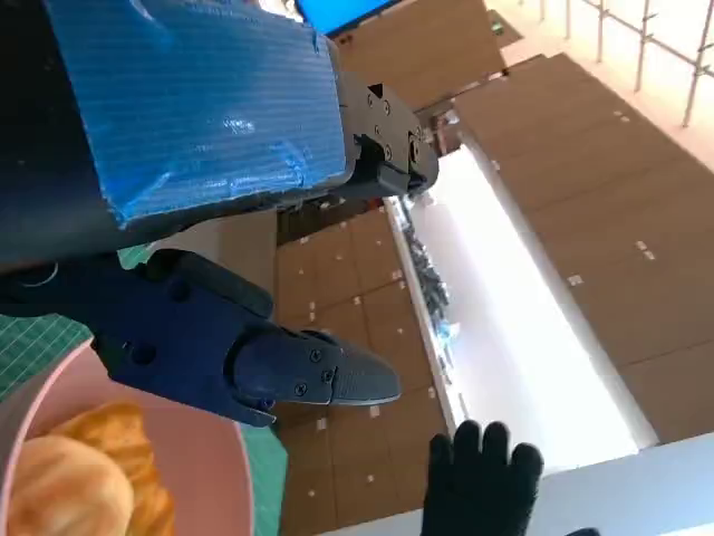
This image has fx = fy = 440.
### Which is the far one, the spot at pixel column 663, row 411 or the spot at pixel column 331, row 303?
the spot at pixel column 331, row 303

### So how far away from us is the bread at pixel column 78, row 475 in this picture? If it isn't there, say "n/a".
0.22 metres

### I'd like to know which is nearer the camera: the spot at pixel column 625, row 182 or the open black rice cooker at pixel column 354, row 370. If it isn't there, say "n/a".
n/a

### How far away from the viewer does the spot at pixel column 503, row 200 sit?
2.59 metres

